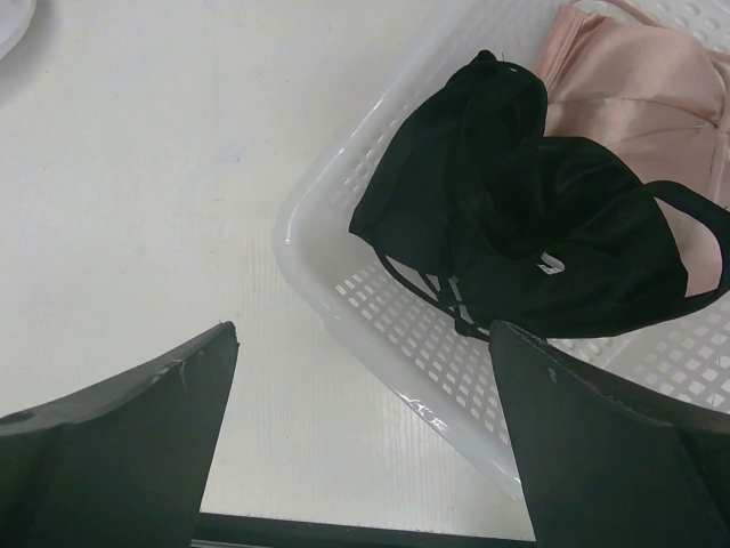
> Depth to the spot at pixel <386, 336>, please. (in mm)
249
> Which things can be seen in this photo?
A black bra, a pink bra, a white basket, a white surface, part of a white object at the corner and dark gripper jaws.
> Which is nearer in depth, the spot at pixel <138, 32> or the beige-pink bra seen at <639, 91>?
beige-pink bra seen at <639, 91>
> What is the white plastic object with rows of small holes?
A basket
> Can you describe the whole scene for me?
A white plastic basket with a perforated bottom sits on a white surface, holding a black garment with straps and a shiny pink one. The two dark jaws of a gripper reach in from the bottom of the view. Part of a white object shows in the top left corner.
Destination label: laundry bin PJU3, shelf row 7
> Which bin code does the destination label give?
The label gives bin code PJU3.
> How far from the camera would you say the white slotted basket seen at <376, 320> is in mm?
256
